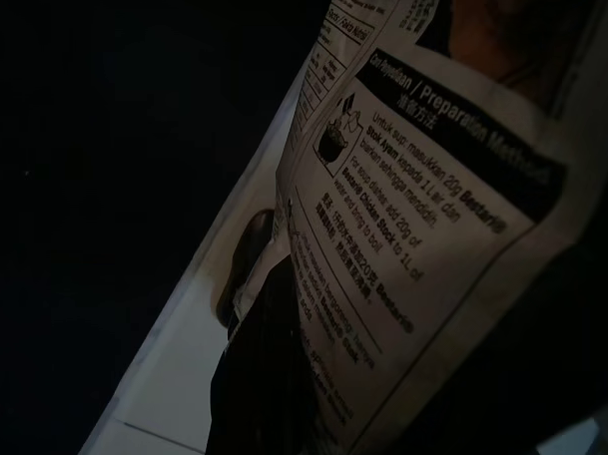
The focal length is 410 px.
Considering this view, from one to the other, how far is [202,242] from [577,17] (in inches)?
23.85

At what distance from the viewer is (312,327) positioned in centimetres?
7.3

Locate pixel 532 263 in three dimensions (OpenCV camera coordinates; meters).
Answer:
(0.035, 0.006, 0.062)

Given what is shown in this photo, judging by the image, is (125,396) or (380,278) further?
(125,396)

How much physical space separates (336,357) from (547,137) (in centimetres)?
4.9

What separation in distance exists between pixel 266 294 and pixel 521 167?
0.166 ft

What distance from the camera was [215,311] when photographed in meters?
0.679

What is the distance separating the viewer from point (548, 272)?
0.060 meters

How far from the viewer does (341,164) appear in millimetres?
79

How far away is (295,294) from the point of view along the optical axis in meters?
0.081

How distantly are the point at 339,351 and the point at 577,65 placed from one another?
58 mm

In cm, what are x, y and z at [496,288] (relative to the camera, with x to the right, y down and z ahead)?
(3.1, 1.0, 6.5)

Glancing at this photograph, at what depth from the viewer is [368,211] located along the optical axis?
0.069 metres

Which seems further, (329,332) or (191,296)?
(191,296)

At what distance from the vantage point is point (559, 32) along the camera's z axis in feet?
0.210

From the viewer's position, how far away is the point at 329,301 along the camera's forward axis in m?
0.071
